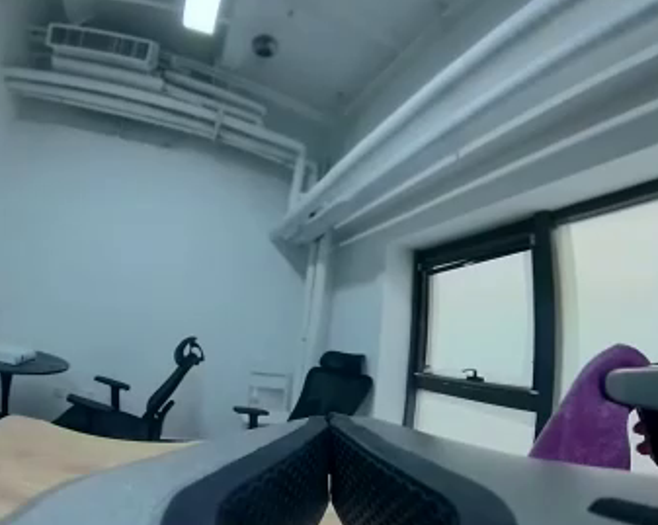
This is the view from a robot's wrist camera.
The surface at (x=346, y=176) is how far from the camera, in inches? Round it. The depth is 62 in.
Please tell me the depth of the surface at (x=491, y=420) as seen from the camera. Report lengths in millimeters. Approximately 1309 mm.
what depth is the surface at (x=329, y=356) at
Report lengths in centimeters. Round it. The surface at (x=329, y=356) sits about 199 cm away.
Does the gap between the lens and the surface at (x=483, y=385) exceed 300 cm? no
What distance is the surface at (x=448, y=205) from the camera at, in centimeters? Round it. Somewhere near 154 cm.
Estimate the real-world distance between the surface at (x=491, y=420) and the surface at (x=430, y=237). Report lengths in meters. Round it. The distance is about 1.09 m.
